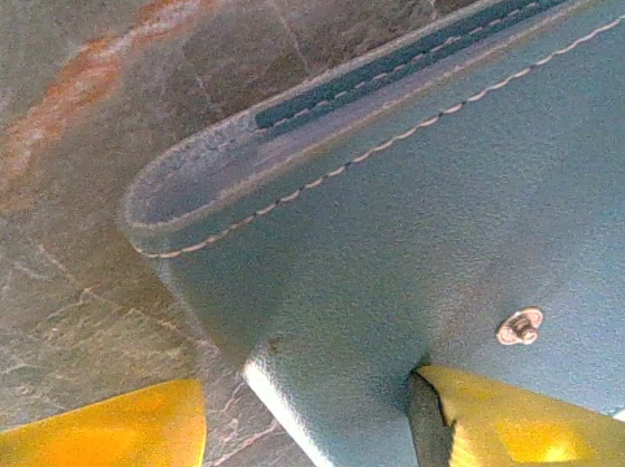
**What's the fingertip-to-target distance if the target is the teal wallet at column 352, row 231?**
The Euclidean distance from the gripper fingertips to the teal wallet is 0.042 m.

